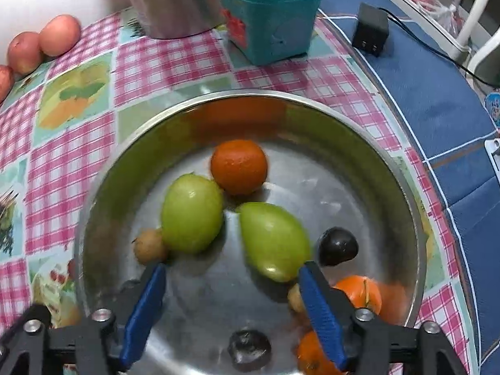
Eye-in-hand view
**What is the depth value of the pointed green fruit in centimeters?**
13.8 cm

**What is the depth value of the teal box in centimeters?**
16.3 cm

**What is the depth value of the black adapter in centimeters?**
19.2 cm

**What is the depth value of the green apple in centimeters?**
14.2 cm

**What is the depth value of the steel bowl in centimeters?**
15.0 cm

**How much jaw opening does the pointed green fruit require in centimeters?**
3.9 cm

